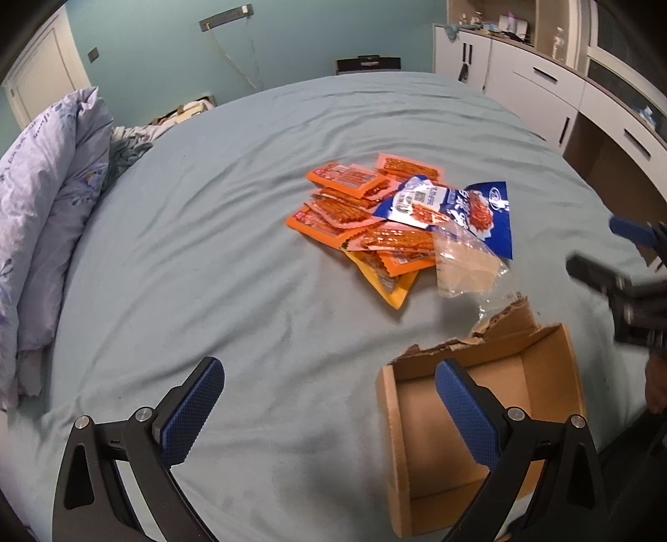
The point at 419,262 and the point at 265,194: which of them is farther from the lens?
Answer: the point at 265,194
which one is more distant the point at 514,247 or the point at 412,470
Answer: the point at 514,247
What distance is the point at 367,130 from the camera at?
Answer: 44.1 centimetres
how far apart the point at 181,257 and the point at 265,194
Answer: 15.4 centimetres
Can you measure the point at 419,262 to the point at 367,130?
Answer: 35.2 centimetres
What's the distance from my viewpoint to the point at 181,318?
Answer: 27.0 centimetres
Need depth of the point at 181,257 from the camera.
Answer: 32.2 centimetres
